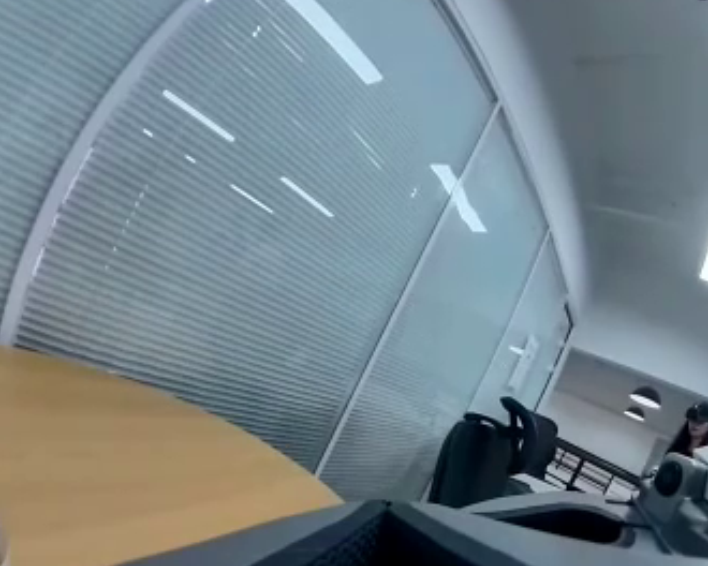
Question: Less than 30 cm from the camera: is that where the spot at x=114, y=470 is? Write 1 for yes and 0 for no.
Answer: 0

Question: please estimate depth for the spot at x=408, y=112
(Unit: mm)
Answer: 1148 mm.

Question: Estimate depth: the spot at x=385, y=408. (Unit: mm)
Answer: 1408 mm.

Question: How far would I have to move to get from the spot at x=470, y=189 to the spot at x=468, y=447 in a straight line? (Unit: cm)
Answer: 122.4 cm.

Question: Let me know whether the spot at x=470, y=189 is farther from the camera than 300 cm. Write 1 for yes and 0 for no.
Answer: 0

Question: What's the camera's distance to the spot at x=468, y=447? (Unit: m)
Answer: 0.581 m.

